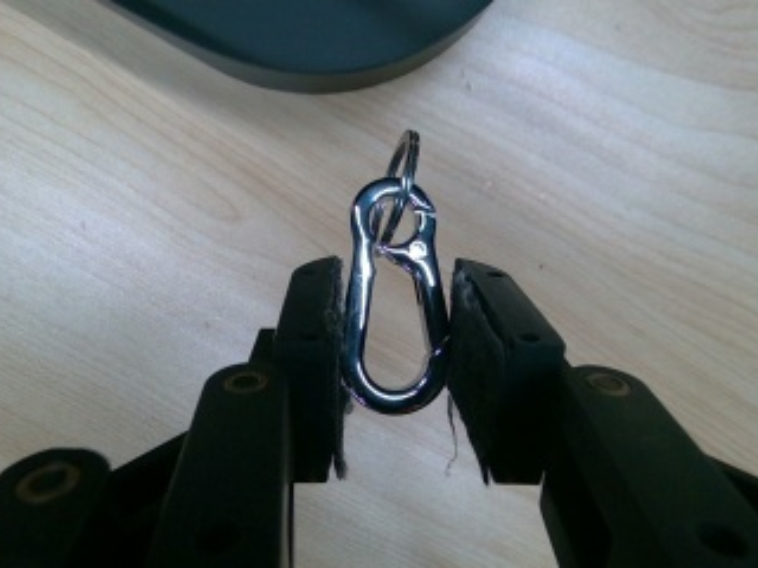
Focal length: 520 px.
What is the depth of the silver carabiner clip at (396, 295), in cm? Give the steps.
Real size ~ 1.9 cm
Edges: (346, 292), (443, 299)
Size in the image = sqrt((443 - 346)**2 + (299 - 292)**2) = 97 px
Distance from the camera = focal length * real size / size in the image = 520 * 1.9 / 97 = 10.2 cm
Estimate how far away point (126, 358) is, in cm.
18.9
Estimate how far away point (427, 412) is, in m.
0.20
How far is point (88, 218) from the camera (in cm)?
18.1
